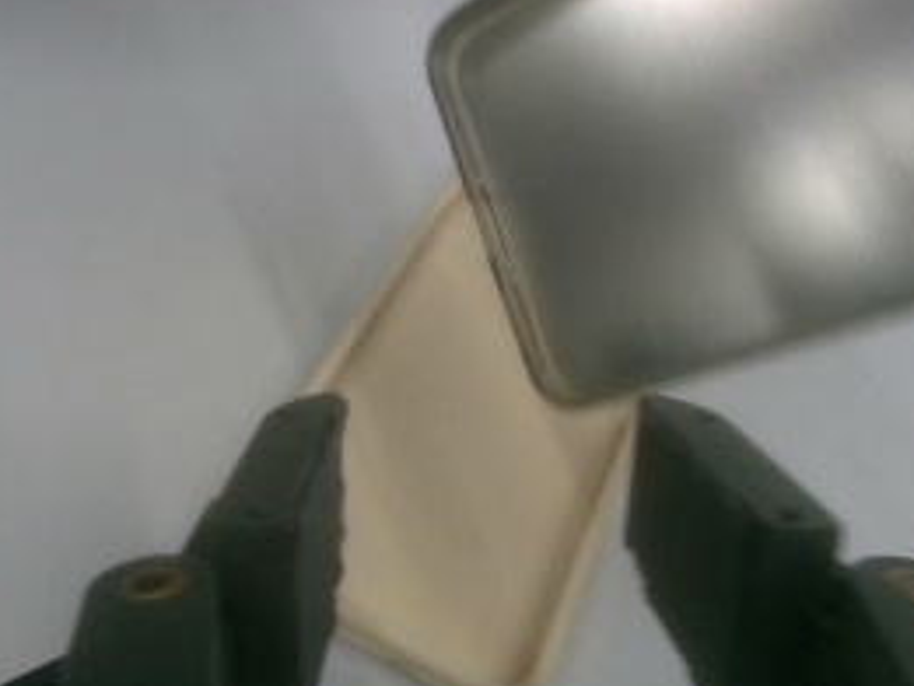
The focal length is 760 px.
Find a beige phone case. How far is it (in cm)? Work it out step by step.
Location: (478, 467)
Edges: (330, 360), (594, 551)
Size in the image = sqrt((594 - 330)**2 + (551 - 360)**2) = 326 px
Real size ~ 8.5 cm
Distance from the camera = focal length * real size / size in the image = 760 * 8.5 / 326 = 19.8 cm
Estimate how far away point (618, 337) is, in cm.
13.4
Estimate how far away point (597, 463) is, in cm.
20.9
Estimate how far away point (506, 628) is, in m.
0.182
